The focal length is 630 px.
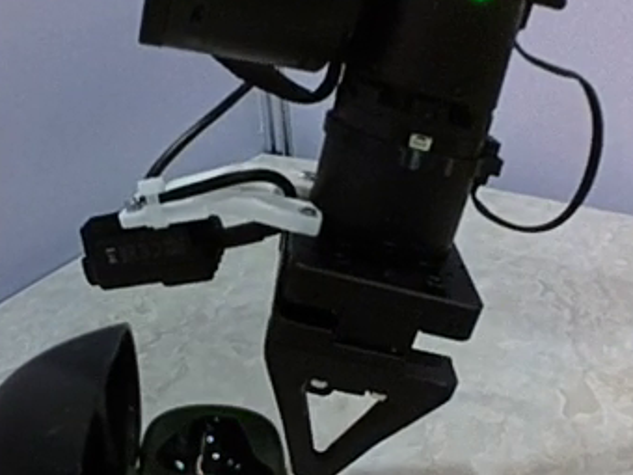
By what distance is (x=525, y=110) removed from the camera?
73.7cm

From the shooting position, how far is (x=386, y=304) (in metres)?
0.196

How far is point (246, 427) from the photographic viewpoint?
0.088 metres

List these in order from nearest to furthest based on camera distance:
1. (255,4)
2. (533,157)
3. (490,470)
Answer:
(255,4) → (490,470) → (533,157)

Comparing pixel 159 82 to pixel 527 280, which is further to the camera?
pixel 159 82

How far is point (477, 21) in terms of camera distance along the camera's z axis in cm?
18.5

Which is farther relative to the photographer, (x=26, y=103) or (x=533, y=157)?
(x=533, y=157)

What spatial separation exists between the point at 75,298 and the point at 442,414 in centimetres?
35.5

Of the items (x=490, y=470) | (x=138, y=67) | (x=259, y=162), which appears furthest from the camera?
(x=259, y=162)

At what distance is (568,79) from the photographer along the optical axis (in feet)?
2.279

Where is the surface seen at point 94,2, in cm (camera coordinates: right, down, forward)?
(-23.4, -25.9, 62.7)

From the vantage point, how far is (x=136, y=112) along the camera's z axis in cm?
71.1

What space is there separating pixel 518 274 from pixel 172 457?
0.528m

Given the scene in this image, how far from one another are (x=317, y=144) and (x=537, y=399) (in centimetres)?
58.3

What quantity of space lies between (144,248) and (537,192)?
64.7 centimetres

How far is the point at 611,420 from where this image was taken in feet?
1.279

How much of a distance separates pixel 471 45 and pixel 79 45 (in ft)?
1.788

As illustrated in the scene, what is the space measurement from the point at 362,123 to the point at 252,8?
0.177 ft

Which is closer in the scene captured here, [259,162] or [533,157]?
[533,157]

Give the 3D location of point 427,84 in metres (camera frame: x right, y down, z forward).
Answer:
(0.035, -0.047, 0.192)

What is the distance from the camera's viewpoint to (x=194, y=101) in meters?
0.795

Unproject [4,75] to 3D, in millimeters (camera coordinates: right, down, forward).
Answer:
(-297, -161, 549)

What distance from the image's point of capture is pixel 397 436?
1.292ft
